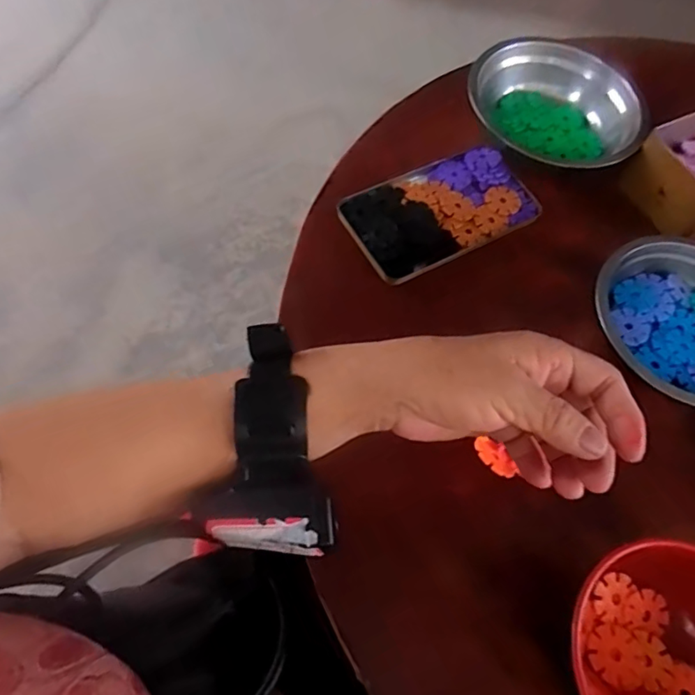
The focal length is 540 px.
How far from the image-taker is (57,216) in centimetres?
107.4

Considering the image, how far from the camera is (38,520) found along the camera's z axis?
25.5 cm

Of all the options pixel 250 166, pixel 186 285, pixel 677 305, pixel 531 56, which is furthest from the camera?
pixel 250 166

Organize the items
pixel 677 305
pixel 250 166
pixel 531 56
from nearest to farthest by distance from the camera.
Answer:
1. pixel 677 305
2. pixel 531 56
3. pixel 250 166

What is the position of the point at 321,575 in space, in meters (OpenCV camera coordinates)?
(-0.017, 0.147, 0.351)

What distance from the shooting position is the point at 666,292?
0.438 metres

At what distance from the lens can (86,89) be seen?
1201 millimetres

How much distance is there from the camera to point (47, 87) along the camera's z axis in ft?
3.941

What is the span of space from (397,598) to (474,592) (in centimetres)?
5.2

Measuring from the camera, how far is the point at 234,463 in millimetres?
277

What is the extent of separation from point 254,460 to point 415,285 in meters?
0.230

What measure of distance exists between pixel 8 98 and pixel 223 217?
568mm

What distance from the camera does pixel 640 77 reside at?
60.8 centimetres

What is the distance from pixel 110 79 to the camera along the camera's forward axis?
121.2cm

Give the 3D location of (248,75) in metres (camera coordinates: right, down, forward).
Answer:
(-0.224, -0.618, 1.232)

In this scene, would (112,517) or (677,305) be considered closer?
(112,517)

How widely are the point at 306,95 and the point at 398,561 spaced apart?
3.747 feet

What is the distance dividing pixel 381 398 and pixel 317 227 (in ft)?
0.766

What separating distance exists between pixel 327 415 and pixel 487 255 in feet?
0.841

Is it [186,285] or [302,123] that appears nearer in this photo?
[186,285]

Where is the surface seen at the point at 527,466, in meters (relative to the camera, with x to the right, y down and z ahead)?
(0.104, 0.069, 0.313)

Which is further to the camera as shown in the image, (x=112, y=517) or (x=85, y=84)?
(x=85, y=84)

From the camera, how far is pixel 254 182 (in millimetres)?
1131
